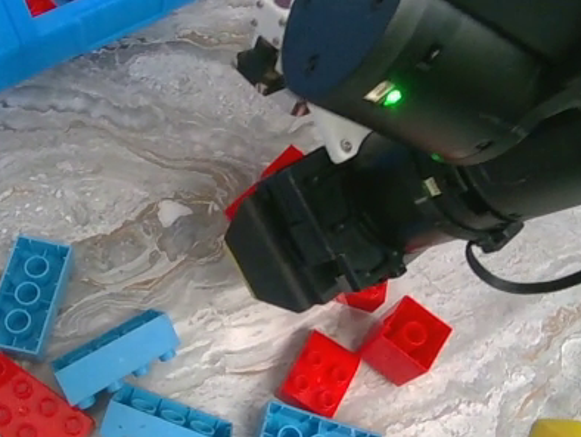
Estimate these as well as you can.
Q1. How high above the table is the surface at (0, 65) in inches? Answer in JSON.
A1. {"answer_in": 2}

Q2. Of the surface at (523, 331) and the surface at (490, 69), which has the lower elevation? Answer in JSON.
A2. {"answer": "surface at (523, 331)"}

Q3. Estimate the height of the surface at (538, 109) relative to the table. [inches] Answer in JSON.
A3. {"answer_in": 9}

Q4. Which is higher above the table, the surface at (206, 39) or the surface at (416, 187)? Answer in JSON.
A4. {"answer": "surface at (416, 187)"}

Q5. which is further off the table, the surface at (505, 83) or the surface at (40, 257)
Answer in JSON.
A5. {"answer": "surface at (505, 83)"}

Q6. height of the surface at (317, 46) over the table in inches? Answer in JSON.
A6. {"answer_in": 8}

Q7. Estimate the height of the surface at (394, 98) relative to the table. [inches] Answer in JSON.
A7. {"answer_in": 9}

